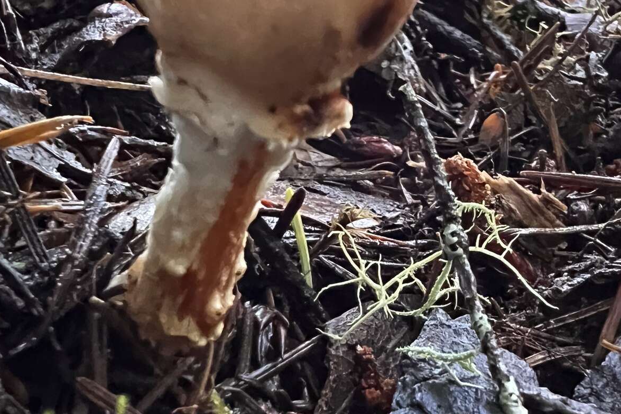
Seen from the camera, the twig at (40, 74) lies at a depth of 7.9 inches.
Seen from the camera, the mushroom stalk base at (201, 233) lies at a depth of 5.9 inches.
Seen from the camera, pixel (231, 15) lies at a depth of 4.8 inches.
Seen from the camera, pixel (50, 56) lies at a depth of 8.5 inches.
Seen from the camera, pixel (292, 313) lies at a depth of 7.1 inches.
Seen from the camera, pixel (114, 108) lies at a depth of 8.6 inches.
